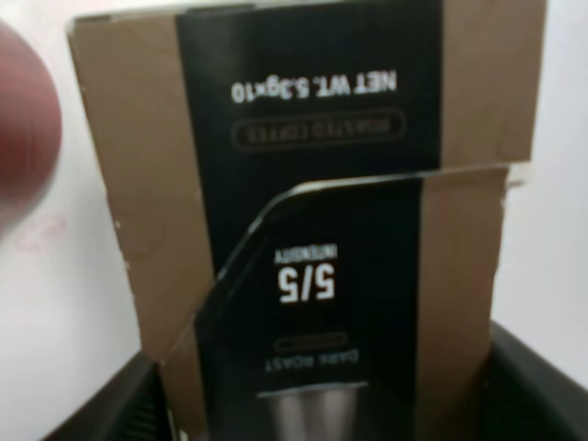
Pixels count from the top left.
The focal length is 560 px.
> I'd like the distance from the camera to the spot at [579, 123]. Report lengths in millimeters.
152 mm
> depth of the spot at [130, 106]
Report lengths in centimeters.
7.4 cm
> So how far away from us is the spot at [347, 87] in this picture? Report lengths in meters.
0.076 m
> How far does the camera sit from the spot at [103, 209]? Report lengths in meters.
0.151 m
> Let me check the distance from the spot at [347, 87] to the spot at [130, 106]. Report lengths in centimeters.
2.9 cm
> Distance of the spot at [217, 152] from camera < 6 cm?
no
